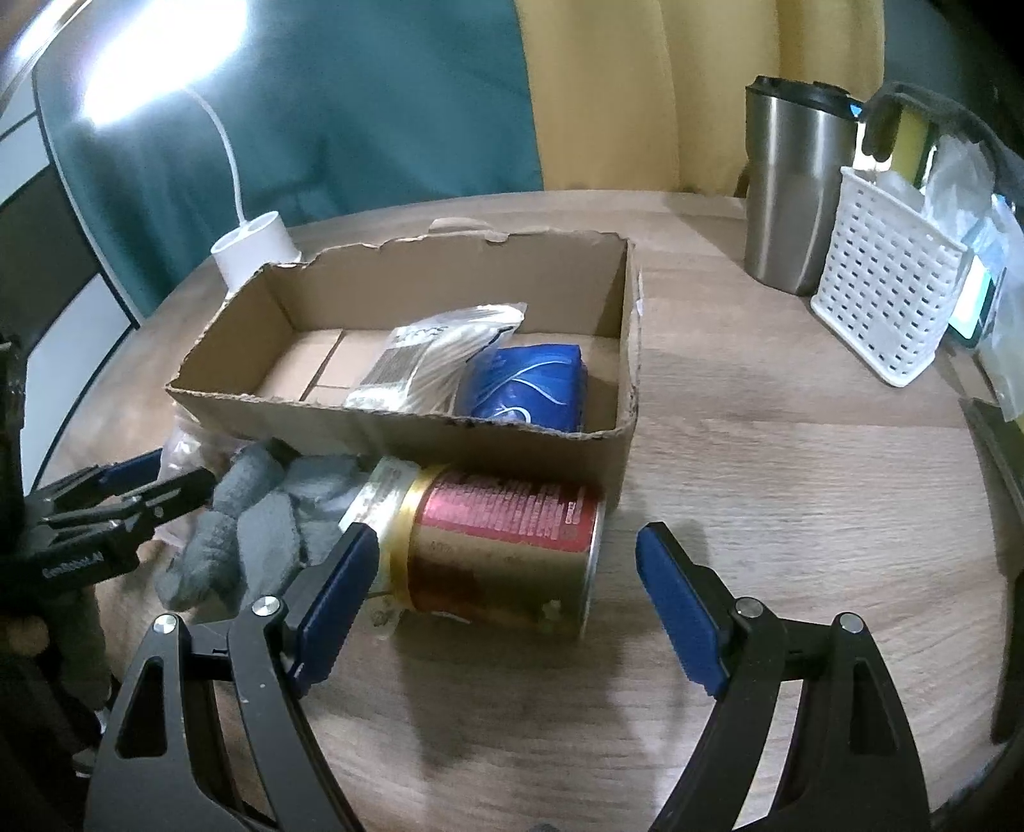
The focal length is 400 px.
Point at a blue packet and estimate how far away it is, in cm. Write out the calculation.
Location: (535, 385)
Edge pixels: (482, 374), (585, 390)
Apparent size = √((585 - 482)² + (390 - 374)²) = 104 px
Real size ≈ 4.9 cm
Distance = focal length · real size / apparent size = 400 · 4.9 / 104 = 18.8 cm
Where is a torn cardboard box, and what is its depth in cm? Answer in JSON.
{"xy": [279, 359], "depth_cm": 26.7}
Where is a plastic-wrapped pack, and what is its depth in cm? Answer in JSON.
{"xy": [424, 362], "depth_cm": 17.5}
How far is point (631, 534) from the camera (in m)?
0.16
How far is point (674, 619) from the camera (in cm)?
8.1
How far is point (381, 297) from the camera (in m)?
0.24
